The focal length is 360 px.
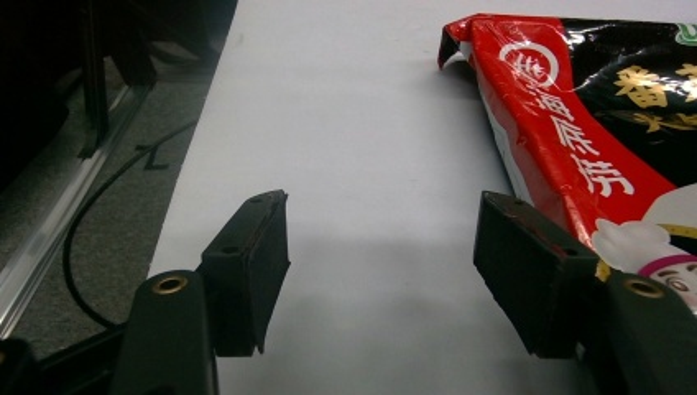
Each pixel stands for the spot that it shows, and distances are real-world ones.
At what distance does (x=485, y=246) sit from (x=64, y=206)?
3.568 feet

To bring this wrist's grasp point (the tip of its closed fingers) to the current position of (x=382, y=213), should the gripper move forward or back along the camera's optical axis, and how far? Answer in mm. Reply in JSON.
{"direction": "forward", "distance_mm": 27}

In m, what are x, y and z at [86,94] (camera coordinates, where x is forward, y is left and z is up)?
(1.032, 0.766, 0.302)

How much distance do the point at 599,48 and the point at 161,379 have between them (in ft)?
0.67

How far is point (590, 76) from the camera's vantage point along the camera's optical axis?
0.16 meters

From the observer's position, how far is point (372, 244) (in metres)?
0.13

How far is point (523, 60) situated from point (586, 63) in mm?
29

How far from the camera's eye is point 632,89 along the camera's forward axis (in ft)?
0.51

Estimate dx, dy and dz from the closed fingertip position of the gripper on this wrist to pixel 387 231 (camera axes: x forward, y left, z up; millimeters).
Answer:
(23, -5, -5)

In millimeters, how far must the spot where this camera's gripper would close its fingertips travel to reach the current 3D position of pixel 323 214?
33

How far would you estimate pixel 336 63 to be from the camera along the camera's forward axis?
0.665 feet

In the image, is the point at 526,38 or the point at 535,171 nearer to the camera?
the point at 535,171

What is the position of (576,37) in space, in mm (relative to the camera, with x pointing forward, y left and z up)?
(163, -105, 74)

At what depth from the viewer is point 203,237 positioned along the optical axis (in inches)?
5.27

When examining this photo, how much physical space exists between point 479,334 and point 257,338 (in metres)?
0.07

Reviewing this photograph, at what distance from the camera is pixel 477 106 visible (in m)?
0.18

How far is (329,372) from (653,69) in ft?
0.62

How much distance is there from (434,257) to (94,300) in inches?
33.68

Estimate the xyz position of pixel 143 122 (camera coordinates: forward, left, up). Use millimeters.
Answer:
(1068, 617, 227)

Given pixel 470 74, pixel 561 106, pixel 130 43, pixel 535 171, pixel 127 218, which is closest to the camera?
pixel 535 171

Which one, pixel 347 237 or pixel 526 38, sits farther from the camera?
pixel 526 38

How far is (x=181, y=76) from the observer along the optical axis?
120.8 centimetres

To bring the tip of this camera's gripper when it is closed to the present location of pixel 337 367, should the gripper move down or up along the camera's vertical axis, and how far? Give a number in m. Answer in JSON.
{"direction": "down", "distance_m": 0.043}

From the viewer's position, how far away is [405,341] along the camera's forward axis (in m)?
0.11

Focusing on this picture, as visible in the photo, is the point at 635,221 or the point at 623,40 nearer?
the point at 635,221

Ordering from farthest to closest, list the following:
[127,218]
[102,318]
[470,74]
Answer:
[127,218] > [102,318] > [470,74]

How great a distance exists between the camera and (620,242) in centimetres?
9.8
